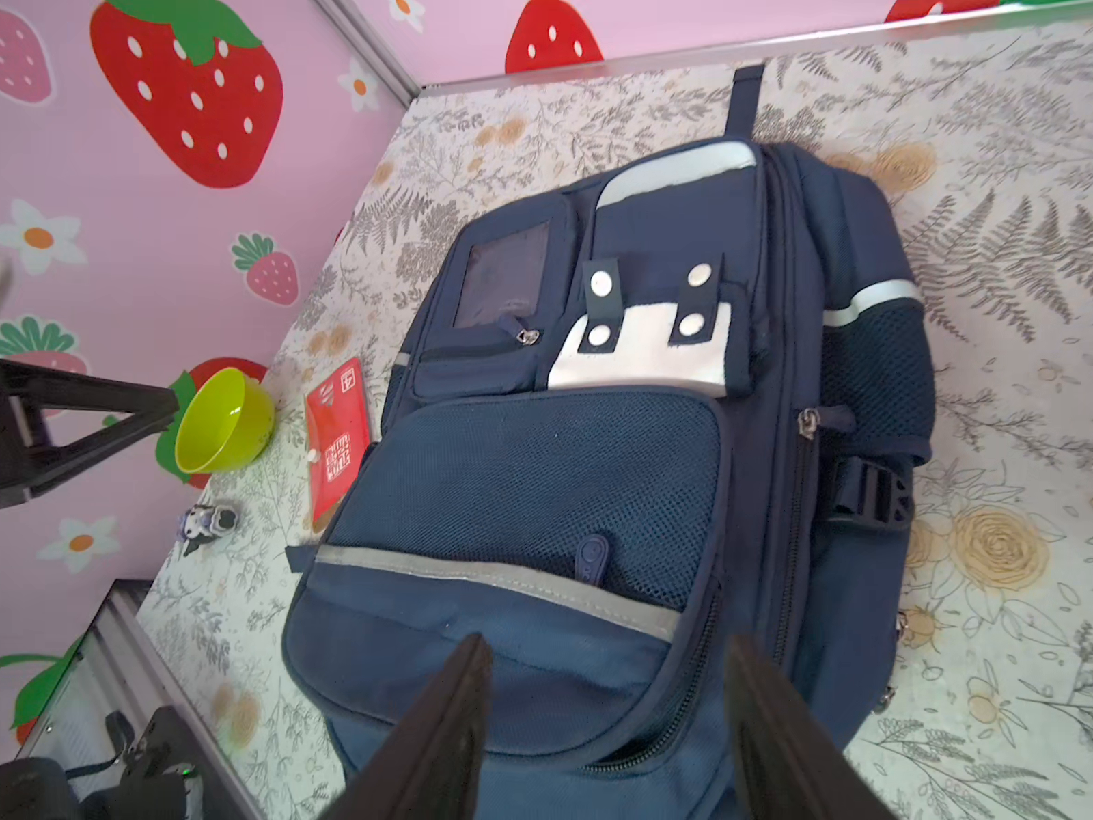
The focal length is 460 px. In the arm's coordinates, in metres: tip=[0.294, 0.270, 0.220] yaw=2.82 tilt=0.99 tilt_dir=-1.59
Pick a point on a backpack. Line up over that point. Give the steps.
Backpack: pixel (629, 488)
Going straight down, the gripper lands at: (687, 652)
Error right in the image ~ -0.028 m
Error up in the image ~ 0.060 m
Image right, in the arm's axes = (cos(yaw), sin(yaw)) = (cos(2.82), sin(2.82)) = (-0.949, 0.316)
Image up, in the arm's axes = (-sin(yaw), cos(yaw)) = (-0.316, -0.949)
Move = error right * image right + error up * image up = -0.028 * (-0.949, 0.316) + 0.060 * (-0.316, -0.949) = (0.008, -0.066) m
Target = tip + move = (0.294, 0.270) + (0.008, -0.066) = (0.302, 0.204) m
Distance to move = sqrt(0.008**2 + (-0.066)**2) = 0.066 m
Lined up before the move (within 0.02 m)? 0.066 >= 0.02, so no
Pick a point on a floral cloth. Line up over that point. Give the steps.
Floral cloth: pixel (1066, 152)
Going straight down, the gripper lands at: (687, 652)
Error right in the image ~ 0.228 m
Error up in the image ~ 0.253 m
Image right, in the arm's axes = (cos(yaw), sin(yaw)) = (cos(2.82), sin(2.82)) = (-0.949, 0.316)
Image up, in the arm's axes = (-sin(yaw), cos(yaw)) = (-0.316, -0.949)
Move = error right * image right + error up * image up = 0.228 * (-0.949, 0.316) + 0.253 * (-0.316, -0.949) = (-0.296, -0.168) m
Target = tip + move = (0.294, 0.270) + (-0.296, -0.168) = (-0.002, 0.102) m
Distance to move = sqrt((-0.296)**2 + (-0.168)**2) = 0.340 m
Lined up before the move (within 0.02 m)? 0.340 >= 0.02, so no
